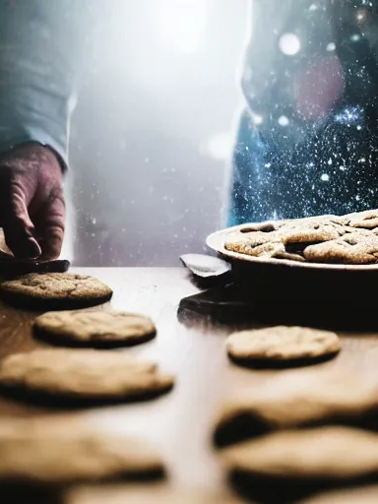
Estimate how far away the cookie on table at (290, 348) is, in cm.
64.6
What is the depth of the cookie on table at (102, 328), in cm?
68.3
